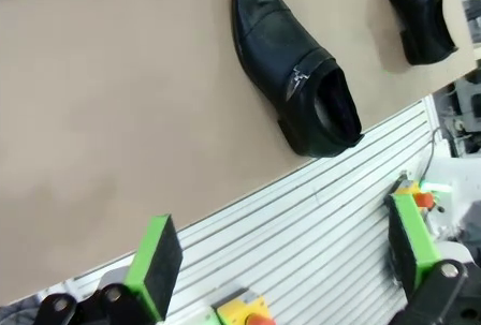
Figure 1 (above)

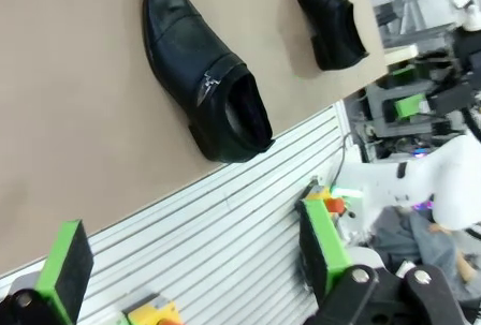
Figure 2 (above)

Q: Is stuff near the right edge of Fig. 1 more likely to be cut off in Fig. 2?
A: no
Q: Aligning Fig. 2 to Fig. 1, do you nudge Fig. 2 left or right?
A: right
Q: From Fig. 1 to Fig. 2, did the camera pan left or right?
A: right
